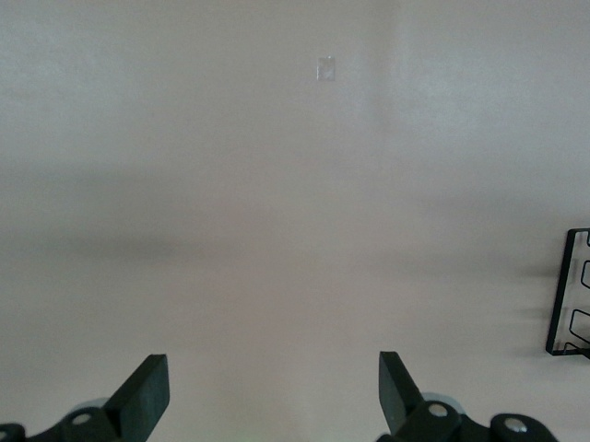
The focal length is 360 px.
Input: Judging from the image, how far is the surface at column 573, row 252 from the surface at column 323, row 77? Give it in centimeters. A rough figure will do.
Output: Around 48 centimetres.
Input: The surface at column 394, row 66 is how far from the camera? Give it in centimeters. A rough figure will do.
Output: Roughly 47 centimetres from the viewpoint.
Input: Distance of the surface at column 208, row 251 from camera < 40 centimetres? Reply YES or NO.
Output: NO
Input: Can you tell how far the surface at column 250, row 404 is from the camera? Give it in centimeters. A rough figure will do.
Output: Its depth is about 60 centimetres.
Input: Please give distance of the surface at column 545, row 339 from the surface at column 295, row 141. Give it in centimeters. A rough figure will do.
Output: approx 55 centimetres
